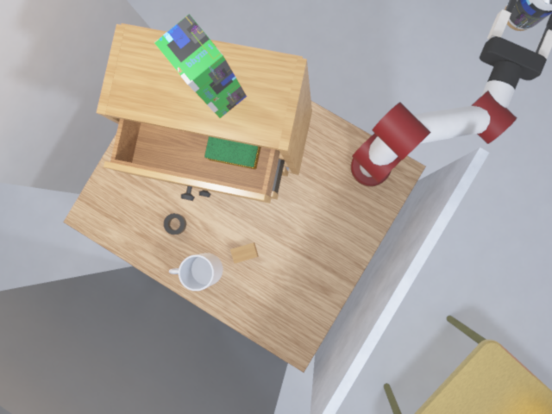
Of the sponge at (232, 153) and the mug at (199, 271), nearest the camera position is the sponge.
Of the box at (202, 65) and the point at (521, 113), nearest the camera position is the box at (202, 65).
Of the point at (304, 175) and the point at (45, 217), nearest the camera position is the point at (304, 175).
